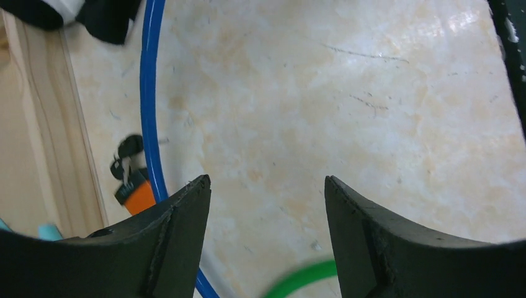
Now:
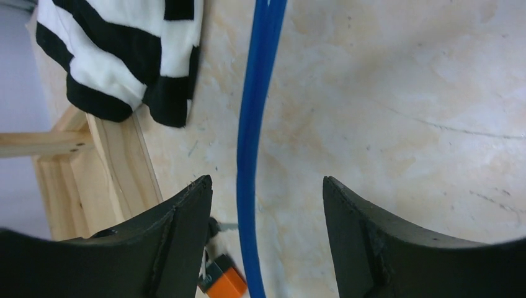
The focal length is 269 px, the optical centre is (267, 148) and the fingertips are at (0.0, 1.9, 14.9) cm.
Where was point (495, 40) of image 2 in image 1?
out of view
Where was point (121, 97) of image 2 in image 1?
[53, 4]
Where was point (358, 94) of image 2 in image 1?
[281, 23]
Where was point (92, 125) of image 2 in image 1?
[11, 29]
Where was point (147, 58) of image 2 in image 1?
out of view
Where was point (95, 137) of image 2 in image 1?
[12, 41]
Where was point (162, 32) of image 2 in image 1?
out of view
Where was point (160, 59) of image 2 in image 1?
out of view
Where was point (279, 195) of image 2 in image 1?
[208, 107]
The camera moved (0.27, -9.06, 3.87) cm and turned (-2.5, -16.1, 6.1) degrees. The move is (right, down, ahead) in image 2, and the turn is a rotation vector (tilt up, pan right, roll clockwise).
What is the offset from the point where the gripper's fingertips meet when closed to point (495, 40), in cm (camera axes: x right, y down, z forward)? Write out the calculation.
Match in image 1: out of view, so can't triangulate
Estimated depth ≈ 14.5 cm
Right of the camera ≈ 12.5 cm
Down from the camera ≈ -5.9 cm
From the fingertips = (right, down, depth) - fingertips = (12.5, -5.9, 14.5) - (0.0, 1.9, 14.9) = (12.5, -7.8, -0.4) cm
Is that point where the fingertips would close? no
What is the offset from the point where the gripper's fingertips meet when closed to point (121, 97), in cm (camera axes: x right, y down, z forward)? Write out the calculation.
Match in image 1: (53, 4)
Lens distortion: small
With the camera's turn undone = (53, 4) rotated by (2.5, 16.1, -6.1) degrees = (141, 30)
Disparity in y = 30 - 97 = -67 px
Pixels from centre = 30 - 148 = -118 px
Depth = (focal length × move down - pixels from centre × move ahead) / disparity = (269 × (-9.06) - (-118) × 3.87) / (-67) = (-2437.14 - (-456.66)) / (-67) = -1980.48 / (-67) = 29.6 cm
Right of the camera ≈ -16.2 cm
Down from the camera ≈ -5.8 cm
From the fingertips = (right, down, depth) - fingertips = (-16.2, -5.8, 29.6) - (0.0, 1.9, 14.9) = (-16.2, -7.7, 14.7) cm
Is that point where the fingertips would close? no
